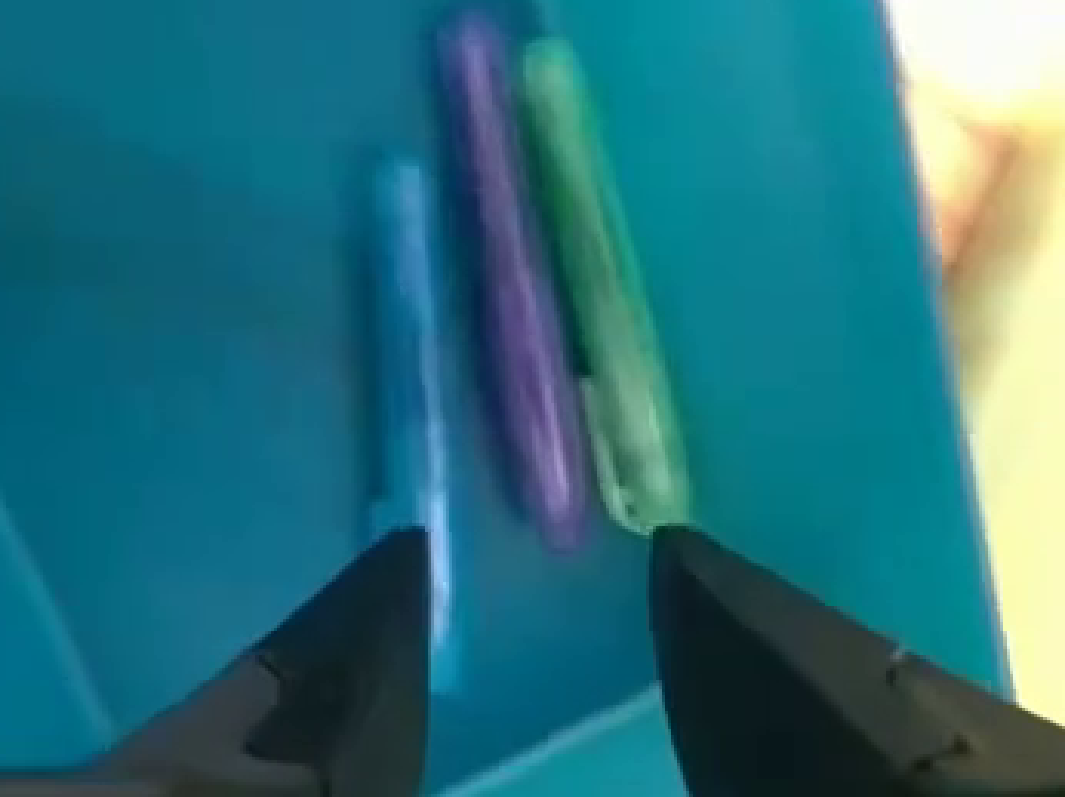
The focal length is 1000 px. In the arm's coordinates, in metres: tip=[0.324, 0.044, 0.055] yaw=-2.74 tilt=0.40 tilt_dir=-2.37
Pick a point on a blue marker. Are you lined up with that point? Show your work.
Blue marker: pixel (410, 398)
Going straight down, the gripper lands at: (376, 444)
Offset right in the image ≈ 0.006 m
Offset up in the image ≈ 0.007 m
Image right, in the arm's axes = (cos(yaw), sin(yaw)) = (cos(-2.74), sin(-2.74)) = (-0.920, -0.391)
Image up, in the arm's axes = (-sin(yaw), cos(yaw)) = (0.391, -0.920)
Move = offset right · image right + offset up · image up = 0.006 · (-0.920, -0.391) + 0.007 · (0.391, -0.920) = (-0.003, -0.009) m
Goal = tip + move = (0.324, 0.044) + (-0.003, -0.009) = (0.321, 0.035) m
Distance to move = √((-0.003)² + (-0.009)²) = 0.009 m
Lined up (within 0.02 m)? 0.009 < 0.02, so yes
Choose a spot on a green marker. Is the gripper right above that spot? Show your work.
Green marker: pixel (598, 290)
Going straight down, the gripper lands at: (376, 444)
Offset right in the image ≈ 0.036 m
Offset up in the image ≈ 0.025 m
Image right, in the arm's axes = (cos(yaw), sin(yaw)) = (cos(-2.74), sin(-2.74)) = (-0.920, -0.391)
Image up, in the arm's axes = (-sin(yaw), cos(yaw)) = (0.391, -0.920)
Move = offset right · image right + offset up · image up = 0.036 · (-0.920, -0.391) + 0.025 · (0.391, -0.920) = (-0.023, -0.037) m
Goal = tip + move = (0.324, 0.044) + (-0.023, -0.037) = (0.301, 0.007) m
Distance to move = √((-0.023)² + (-0.037)²) = 0.044 m
Lined up (within 0.02 m)? 0.044 ≥ 0.02, so no
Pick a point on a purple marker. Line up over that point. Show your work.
Purple marker: pixel (509, 275)
Going straight down, the gripper lands at: (376, 444)
Offset right in the image ≈ 0.021 m
Offset up in the image ≈ 0.028 m
Image right, in the arm's axes = (cos(yaw), sin(yaw)) = (cos(-2.74), sin(-2.74)) = (-0.920, -0.391)
Image up, in the arm's axes = (-sin(yaw), cos(yaw)) = (0.391, -0.920)
Move = offset right · image right + offset up · image up = 0.021 · (-0.920, -0.391) + 0.028 · (0.391, -0.920) = (-0.008, -0.034) m
Goal = tip + move = (0.324, 0.044) + (-0.008, -0.034) = (0.316, 0.010) m
Distance to move = √((-0.008)² + (-0.034)²) = 0.035 m
Already lined up (within 0.02 m)? 0.035 ≥ 0.02, so no
